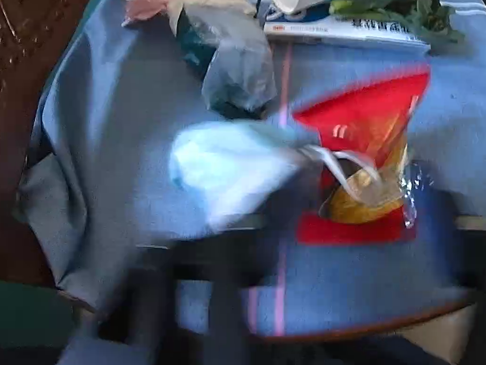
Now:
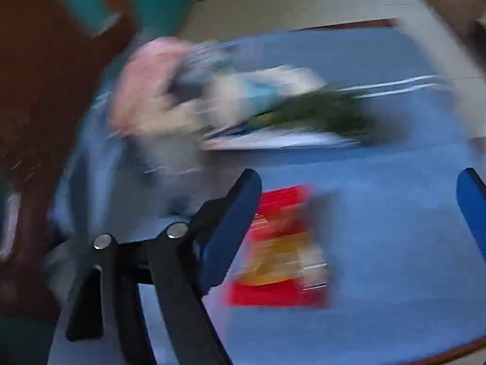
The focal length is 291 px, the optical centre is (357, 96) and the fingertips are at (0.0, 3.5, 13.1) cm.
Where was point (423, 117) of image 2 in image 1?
[484, 38]
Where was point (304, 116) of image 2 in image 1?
[380, 11]
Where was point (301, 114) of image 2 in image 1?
[378, 7]
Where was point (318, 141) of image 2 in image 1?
[399, 38]
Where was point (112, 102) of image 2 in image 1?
out of view
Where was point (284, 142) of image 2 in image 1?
[365, 34]
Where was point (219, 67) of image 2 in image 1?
out of view
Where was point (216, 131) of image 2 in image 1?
[278, 15]
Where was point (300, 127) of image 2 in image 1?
[375, 21]
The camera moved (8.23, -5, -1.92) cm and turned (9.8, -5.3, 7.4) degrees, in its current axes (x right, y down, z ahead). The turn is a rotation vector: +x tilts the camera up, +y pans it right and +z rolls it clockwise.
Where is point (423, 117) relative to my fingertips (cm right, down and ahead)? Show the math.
Match in image 1: (484, 38)
Lens distortion: too large to triangulate
Estimated depth ≈ 28.4 cm
Right of the camera ≈ 6.6 cm
Down from the camera ≈ 2.1 cm
Offset = (right, down, depth) - fingertips = (6.6, 2.1, 28.4) - (0.0, 3.5, 13.1) = (6.6, -1.4, 15.3) cm
If I closed now, would that point be between the fingertips? no
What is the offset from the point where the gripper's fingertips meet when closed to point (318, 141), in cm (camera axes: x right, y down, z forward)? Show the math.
Match in image 1: (399, 38)
Lens distortion: small
Corrected for the turn = (399, 38) rotated by (-9.8, 5.3, -7.4) degrees = (421, 81)
Parallax in x = 421 - 318 = 103 px
Pixels from centre = 421 - 357 = 64 px
Depth = (focal length · move right - pixels from centre · move ahead) / parallax = (291 · 8.23 - 64 · (-1.92)) / 103 = (2394.93 - (-122.88)) / 103 = 2517.81 / 103 = 24.4 cm
Right of the camera = (x - centre x) · depth / focal length = (318 - 357) · 24.4 / 291 = -3.3 cm
Down from the camera = (y - centre y) · depth / focal length = (141 - 96) · 24.4 / 291 = 3.8 cm
Offset = (right, down, depth) - fingertips = (-3.3, 3.8, 24.4) - (0.0, 3.5, 13.1) = (-3.3, 0.3, 11.3) cm
If I closed now, would that point be between the fingertips? no
